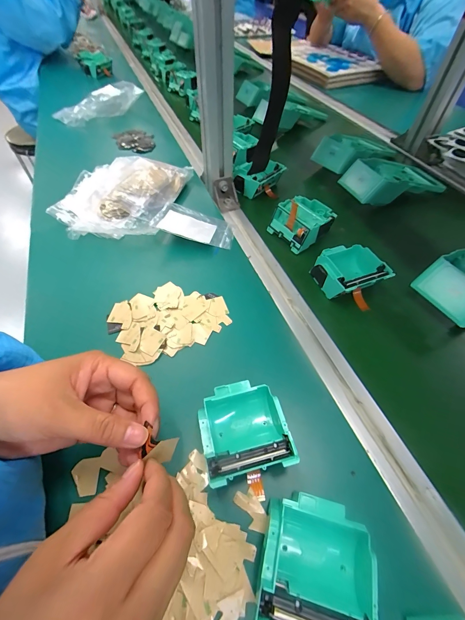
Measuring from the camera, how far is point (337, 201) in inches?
19.68

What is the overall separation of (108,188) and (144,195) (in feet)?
0.222

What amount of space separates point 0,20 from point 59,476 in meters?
1.430

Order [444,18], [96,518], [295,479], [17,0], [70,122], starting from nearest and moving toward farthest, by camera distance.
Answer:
1. [96,518]
2. [295,479]
3. [70,122]
4. [444,18]
5. [17,0]

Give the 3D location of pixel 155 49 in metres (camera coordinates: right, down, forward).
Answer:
(-0.278, -0.936, 1.015)

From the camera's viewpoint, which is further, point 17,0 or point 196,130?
point 17,0

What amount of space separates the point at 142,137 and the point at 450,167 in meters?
0.650

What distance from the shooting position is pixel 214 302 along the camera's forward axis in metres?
0.365

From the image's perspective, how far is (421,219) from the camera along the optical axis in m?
0.481

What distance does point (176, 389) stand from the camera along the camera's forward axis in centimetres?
30.5

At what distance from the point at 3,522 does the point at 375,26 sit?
48.60 inches

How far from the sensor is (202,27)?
1.106ft

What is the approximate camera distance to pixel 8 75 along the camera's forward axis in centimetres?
104.8

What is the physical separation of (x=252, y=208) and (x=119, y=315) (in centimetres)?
30.9

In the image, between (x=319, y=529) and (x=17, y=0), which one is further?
(x=17, y=0)

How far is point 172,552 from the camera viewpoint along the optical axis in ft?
0.500

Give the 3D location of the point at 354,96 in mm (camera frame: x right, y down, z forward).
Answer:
(373, -652, 861)

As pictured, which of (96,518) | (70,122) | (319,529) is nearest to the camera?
(96,518)

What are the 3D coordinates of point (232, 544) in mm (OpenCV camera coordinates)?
(0, 183, 220)

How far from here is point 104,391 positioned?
224 mm

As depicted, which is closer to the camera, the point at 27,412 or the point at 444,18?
the point at 27,412

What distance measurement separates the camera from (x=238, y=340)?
0.333 m

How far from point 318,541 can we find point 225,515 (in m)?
0.073
